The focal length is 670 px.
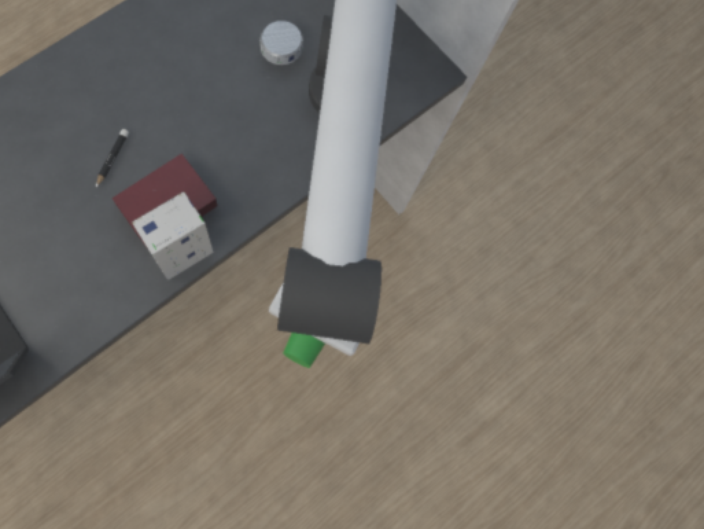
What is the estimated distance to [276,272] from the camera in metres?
2.039

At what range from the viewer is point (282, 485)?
1.879 metres

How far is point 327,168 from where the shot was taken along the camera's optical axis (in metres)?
0.821

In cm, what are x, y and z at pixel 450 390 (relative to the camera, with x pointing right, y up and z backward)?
(28.6, -36.8, -200.5)

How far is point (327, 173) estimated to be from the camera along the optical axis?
2.690 ft

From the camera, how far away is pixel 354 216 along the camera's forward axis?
2.670 feet

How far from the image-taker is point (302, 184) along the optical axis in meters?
1.263

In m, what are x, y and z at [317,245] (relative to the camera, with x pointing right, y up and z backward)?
(-0.042, 0.023, -0.807)

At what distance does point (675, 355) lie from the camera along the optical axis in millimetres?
2114

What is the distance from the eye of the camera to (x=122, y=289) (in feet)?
3.840

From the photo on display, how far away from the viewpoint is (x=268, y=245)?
205.9cm

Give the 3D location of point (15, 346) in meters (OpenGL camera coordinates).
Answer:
(-0.575, -0.141, -1.111)

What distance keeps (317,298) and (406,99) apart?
2.240ft
